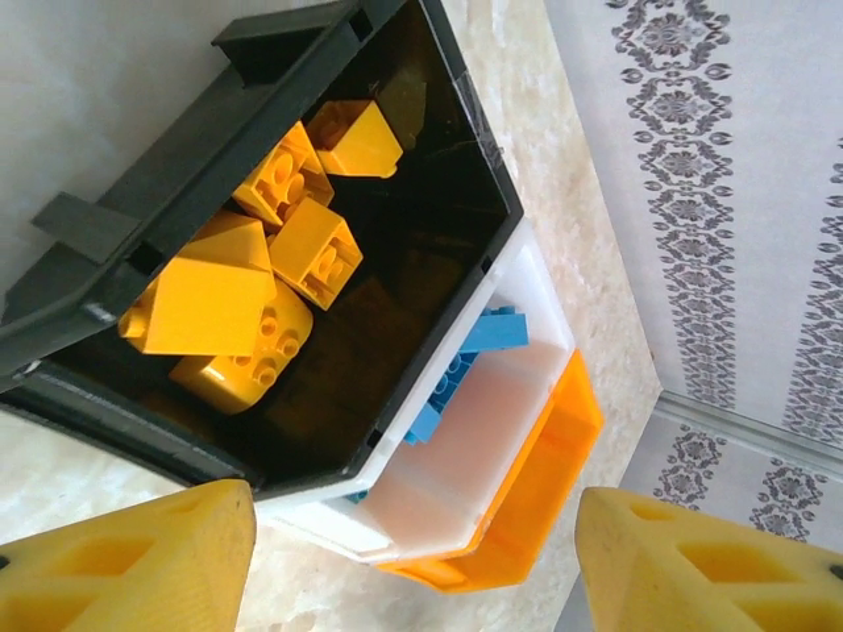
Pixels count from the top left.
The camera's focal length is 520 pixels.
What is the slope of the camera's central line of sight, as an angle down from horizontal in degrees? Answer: 38°.
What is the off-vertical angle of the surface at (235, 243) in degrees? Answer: 47°.
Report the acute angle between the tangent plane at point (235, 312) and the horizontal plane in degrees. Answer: 2°.
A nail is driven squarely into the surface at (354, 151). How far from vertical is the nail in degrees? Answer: 1°.
